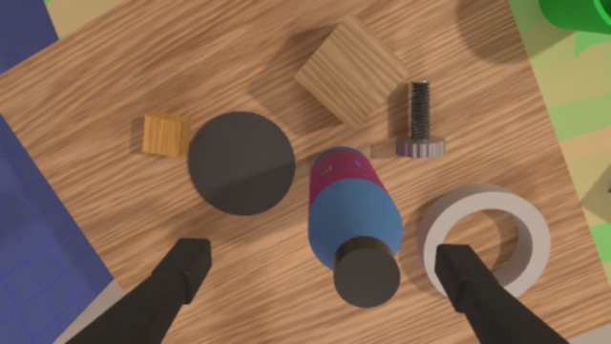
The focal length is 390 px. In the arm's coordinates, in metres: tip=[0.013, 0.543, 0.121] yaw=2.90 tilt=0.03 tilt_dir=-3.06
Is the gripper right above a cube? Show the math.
Cube: at (166, 135)
Where the gripper would land: (317, 137)
Offset right in the image ~ -0.118 m
Offset up in the image ~ 0.006 m
Image right, in the arm's axes = (cos(yaw), sin(yaw)) = (cos(2.90), sin(2.90)) = (-0.971, 0.239)
Image up, in the arm's axes = (-sin(yaw), cos(yaw)) = (-0.239, -0.971)
Move = offset right * image right + offset up * image up = -0.118 * (-0.971, 0.239) + 0.006 * (-0.239, -0.971) = (0.113, -0.034) m
Target = tip + move = (0.013, 0.543) + (0.113, -0.034) = (0.126, 0.509) m
Length of the move = sqrt(0.113**2 + (-0.034)**2) = 0.118 m
Lined up (within 0.02 m)? 0.118 >= 0.02, so no
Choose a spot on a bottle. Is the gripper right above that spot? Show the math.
Bottle: at (354, 226)
Where the gripper would land: (317, 137)
Offset right in the image ~ 0.018 m
Offset up in the image ~ -0.020 m
Image right, in the arm's axes = (cos(yaw), sin(yaw)) = (cos(2.90), sin(2.90)) = (-0.971, 0.239)
Image up, in the arm's axes = (-sin(yaw), cos(yaw)) = (-0.239, -0.971)
Move = offset right * image right + offset up * image up = 0.018 * (-0.971, 0.239) + (-0.020) * (-0.239, -0.971) = (-0.013, 0.024) m
Target = tip + move = (0.013, 0.543) + (-0.013, 0.024) = (0.000, 0.567) m
Length of the move = sqrt((-0.013)**2 + 0.024**2) = 0.027 m
Lined up (within 0.02 m)? 0.027 >= 0.02, so no
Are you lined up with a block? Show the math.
Block: at (352, 72)
Where the gripper would land: (317, 137)
Offset right in the image ~ 0.023 m
Offset up in the image ~ 0.054 m
Image right, in the arm's axes = (cos(yaw), sin(yaw)) = (cos(2.90), sin(2.90)) = (-0.971, 0.239)
Image up, in the arm's axes = (-sin(yaw), cos(yaw)) = (-0.239, -0.971)
Move = offset right * image right + offset up * image up = 0.023 * (-0.971, 0.239) + 0.054 * (-0.239, -0.971) = (-0.035, -0.047) m
Target = tip + move = (0.013, 0.543) + (-0.035, -0.047) = (-0.022, 0.496) m
Length of the move = sqrt((-0.035)**2 + (-0.047)**2) = 0.059 m
Lined up (within 0.02 m)? 0.059 >= 0.02, so no
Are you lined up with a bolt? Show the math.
Bolt: at (420, 127)
Where the gripper would land: (317, 137)
Offset right in the image ~ 0.079 m
Offset up in the image ~ 0.012 m
Image right, in the arm's axes = (cos(yaw), sin(yaw)) = (cos(2.90), sin(2.90)) = (-0.971, 0.239)
Image up, in the arm's axes = (-sin(yaw), cos(yaw)) = (-0.239, -0.971)
Move = offset right * image right + offset up * image up = 0.079 * (-0.971, 0.239) + 0.012 * (-0.239, -0.971) = (-0.080, 0.007) m
Target = tip + move = (0.013, 0.543) + (-0.080, 0.007) = (-0.067, 0.550) m
Length of the move = sqrt((-0.080)**2 + 0.007**2) = 0.080 m
Lined up (within 0.02 m)? 0.080 >= 0.02, so no
